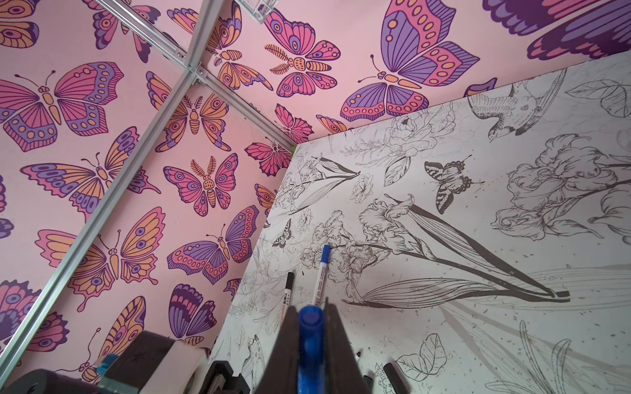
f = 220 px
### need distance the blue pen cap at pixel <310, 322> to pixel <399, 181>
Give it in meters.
Around 0.377m.

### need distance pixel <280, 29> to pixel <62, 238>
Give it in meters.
Around 0.659m.

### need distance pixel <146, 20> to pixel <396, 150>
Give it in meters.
Around 0.700m.

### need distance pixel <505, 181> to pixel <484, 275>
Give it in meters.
Around 0.118m.

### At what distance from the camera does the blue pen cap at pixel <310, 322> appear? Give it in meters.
Around 0.079m.

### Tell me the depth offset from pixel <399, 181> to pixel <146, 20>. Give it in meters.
Around 0.138m.

